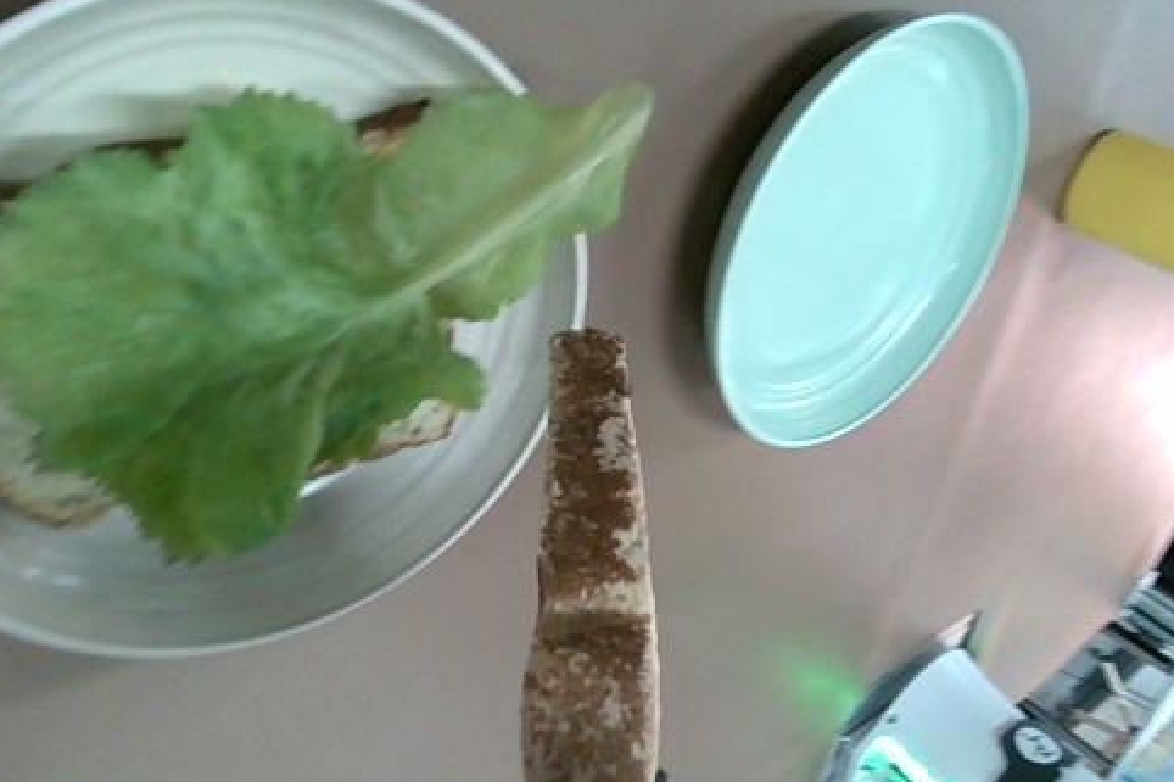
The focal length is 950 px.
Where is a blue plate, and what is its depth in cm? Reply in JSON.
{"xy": [875, 200], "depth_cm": 43.1}
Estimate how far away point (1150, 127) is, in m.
0.587
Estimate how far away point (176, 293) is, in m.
0.220
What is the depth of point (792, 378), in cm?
45.2
